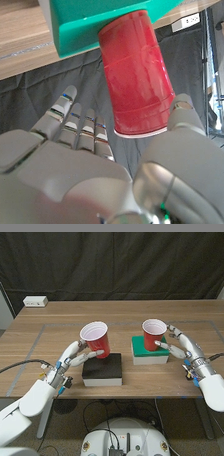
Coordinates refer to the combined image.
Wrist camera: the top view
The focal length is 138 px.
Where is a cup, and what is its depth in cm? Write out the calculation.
Location: (140, 74)
Endpoints: (105, 79), (165, 68)
Size in pixels = sqrt((165 - 105)^2 + (79 - 68)^2) = 61 px
True size ≈ 7.1 cm
Depth = focal length * true size / size in pixels = 138 * 7.1 / 61 = 16.1 cm
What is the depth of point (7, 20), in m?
0.221
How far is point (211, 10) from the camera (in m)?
1.681
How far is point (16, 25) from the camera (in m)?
0.240
